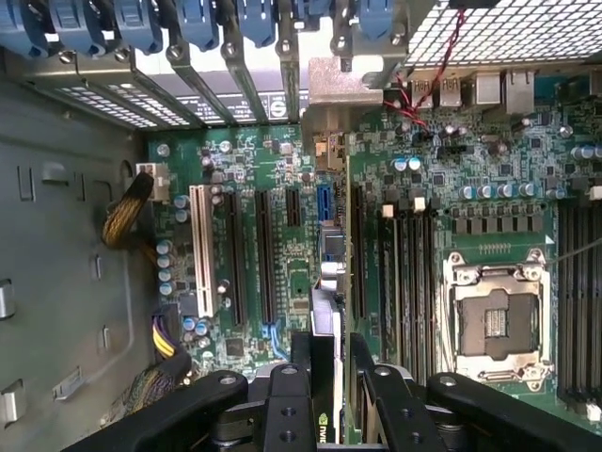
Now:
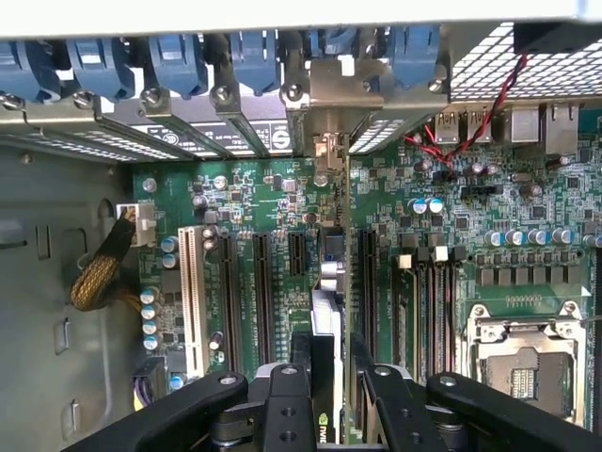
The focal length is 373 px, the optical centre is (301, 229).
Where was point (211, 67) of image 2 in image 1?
[221, 27]
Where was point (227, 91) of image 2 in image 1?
[234, 47]
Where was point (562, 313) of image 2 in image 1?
[528, 259]
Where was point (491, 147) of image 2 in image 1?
[462, 111]
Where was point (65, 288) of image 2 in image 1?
[96, 229]
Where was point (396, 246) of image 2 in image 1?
[381, 201]
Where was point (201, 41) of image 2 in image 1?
[214, 7]
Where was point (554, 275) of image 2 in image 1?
[520, 225]
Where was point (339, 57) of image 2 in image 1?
[320, 20]
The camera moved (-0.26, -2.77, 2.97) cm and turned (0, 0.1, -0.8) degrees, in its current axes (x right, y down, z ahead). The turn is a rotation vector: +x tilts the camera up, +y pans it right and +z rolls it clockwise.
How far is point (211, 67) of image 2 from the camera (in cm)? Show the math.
Match in image 1: (221, 27)
Lens distortion: small
Without the rotation = (221, 27) rotated by (0, -0.1, 0.8) degrees = (223, 26)
Disparity in y = 26 - 67 = -41 px
Pixels from centre = 26 - 229 = -203 px
Depth = (focal length * move down - pixels from centre * move ahead) / disparity = (373 * (-2.77) - (-203) * 2.97) / (-41) = (-1033.21 - (-602.91)) / (-41) = -430.3 / (-41) = 10.5 cm
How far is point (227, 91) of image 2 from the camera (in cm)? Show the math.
Match in image 1: (234, 47)
Lens distortion: small
Without the rotation = (234, 47) rotated by (0, -0.1, 0.8) degrees = (236, 46)
Disparity in y = 46 - 91 = -45 px
Pixels from centre = 46 - 229 = -183 px
Depth = (focal length * move down - pixels from centre * move ahead) / disparity = (373 * (-2.77) - (-183) * 2.97) / (-45) = (-1033.21 - (-543.51)) / (-45) = -489.7 / (-45) = 10.9 cm
